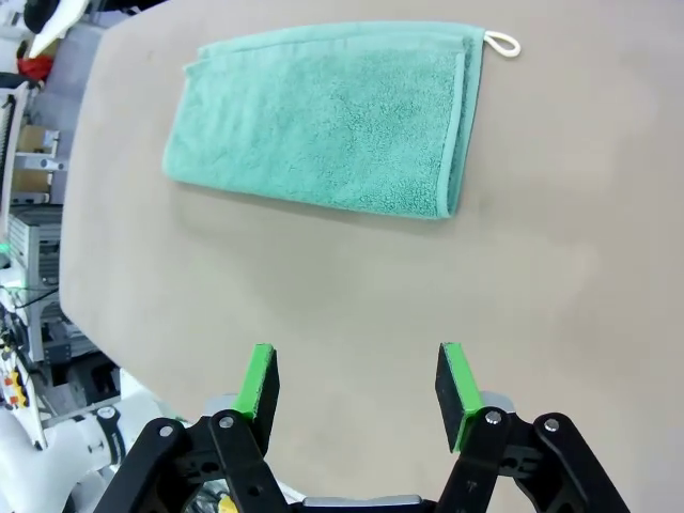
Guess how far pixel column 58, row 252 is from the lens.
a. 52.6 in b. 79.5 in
a
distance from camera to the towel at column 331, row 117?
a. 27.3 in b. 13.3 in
b
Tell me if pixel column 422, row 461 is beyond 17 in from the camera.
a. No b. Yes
a
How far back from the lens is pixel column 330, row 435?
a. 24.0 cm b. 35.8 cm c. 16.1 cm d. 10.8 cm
b
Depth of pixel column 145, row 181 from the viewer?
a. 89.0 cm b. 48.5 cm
b
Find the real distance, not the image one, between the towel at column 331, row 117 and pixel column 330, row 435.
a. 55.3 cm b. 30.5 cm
b
